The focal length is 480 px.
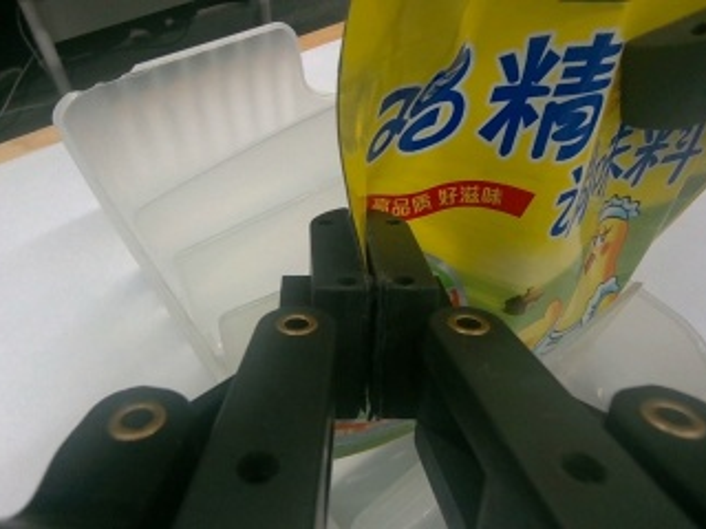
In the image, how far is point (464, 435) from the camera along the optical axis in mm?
68

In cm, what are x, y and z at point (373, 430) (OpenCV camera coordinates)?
(0.5, 4.2, 12.1)

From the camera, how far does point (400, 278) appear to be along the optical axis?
8.7 cm

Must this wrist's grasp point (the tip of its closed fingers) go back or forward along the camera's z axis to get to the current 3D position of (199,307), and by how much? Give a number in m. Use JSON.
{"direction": "forward", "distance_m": 0.115}

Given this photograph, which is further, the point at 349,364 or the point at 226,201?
the point at 226,201

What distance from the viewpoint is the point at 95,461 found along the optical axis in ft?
0.168

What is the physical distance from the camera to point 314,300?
0.086 meters

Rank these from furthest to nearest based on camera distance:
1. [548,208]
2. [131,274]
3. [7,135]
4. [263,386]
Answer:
[7,135] > [131,274] > [548,208] > [263,386]

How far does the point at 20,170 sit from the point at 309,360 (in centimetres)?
32.8

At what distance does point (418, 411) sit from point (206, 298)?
0.528ft

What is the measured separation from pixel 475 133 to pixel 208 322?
15.6cm

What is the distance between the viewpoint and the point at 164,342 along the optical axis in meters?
0.220

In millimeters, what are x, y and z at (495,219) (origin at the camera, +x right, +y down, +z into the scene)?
(34, -11, 118)

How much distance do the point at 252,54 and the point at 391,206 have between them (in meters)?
0.163

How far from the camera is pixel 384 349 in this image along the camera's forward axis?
0.282ft

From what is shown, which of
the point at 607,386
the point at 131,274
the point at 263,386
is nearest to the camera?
the point at 263,386

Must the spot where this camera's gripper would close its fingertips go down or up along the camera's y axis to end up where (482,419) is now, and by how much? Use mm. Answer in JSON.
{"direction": "down", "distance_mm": 24}

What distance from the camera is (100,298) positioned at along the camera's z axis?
236mm

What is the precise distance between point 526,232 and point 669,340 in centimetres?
16.0

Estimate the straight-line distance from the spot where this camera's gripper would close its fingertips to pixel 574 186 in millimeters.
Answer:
52

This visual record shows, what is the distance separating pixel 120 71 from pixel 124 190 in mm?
1761

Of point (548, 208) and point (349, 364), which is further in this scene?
point (548, 208)

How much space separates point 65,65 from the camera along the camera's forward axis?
1.640 metres

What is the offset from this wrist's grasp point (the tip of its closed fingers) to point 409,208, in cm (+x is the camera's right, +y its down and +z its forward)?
(1.4, -0.8, 0.2)

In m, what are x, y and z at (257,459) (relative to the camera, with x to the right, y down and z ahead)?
(-0.011, 0.022, 0.052)

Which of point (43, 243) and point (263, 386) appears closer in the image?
point (263, 386)

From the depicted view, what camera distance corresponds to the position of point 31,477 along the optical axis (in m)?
0.177
